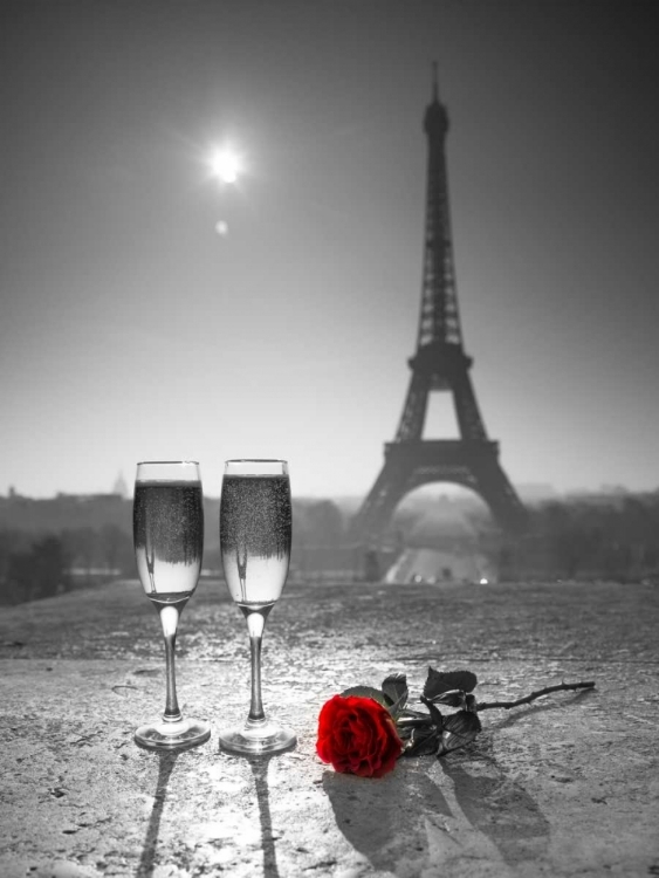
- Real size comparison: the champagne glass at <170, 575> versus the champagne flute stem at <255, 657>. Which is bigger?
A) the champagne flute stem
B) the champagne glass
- B
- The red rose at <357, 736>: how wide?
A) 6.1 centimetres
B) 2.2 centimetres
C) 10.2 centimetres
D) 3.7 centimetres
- A
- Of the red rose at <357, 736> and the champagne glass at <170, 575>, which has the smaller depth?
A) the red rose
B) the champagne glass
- A
